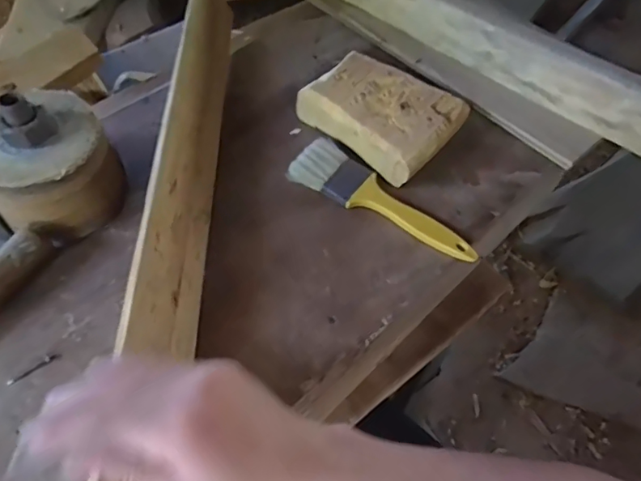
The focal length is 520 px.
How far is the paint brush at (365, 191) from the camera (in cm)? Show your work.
Edge pixels: (291, 161), (477, 255)
Real size across the view ≈ 18.1 cm
Size in the image = √((477 − 291)² + (255 − 161)²) = 208 px
Depth = focal length × real size ÷ size in the image = 520 × 18.1 ÷ 208 = 45.2 cm
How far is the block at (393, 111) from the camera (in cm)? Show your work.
Edge pixels: (324, 74), (436, 153)
Real size across the view ≈ 13.0 cm
Size in the image = √((436 − 324)² + (153 − 74)²) = 137 px
Depth = focal length × real size ÷ size in the image = 520 × 13.0 ÷ 137 = 49.3 cm
